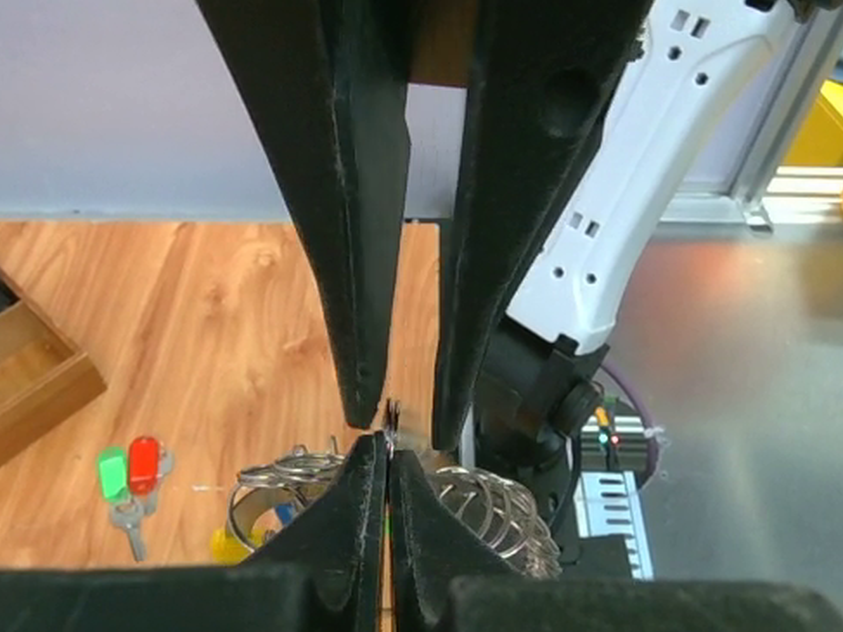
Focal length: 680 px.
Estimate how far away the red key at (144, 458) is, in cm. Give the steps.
Real span ≈ 4.6 cm
Opposite edges: (144, 437), (144, 494)
Apparent span = 494 - 437 = 57 px
Depth = focal length * real span / apparent span = 680 * 4.6 / 57 = 54.9 cm
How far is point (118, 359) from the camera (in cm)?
57.8
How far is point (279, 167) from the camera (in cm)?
10.5
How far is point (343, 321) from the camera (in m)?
0.124
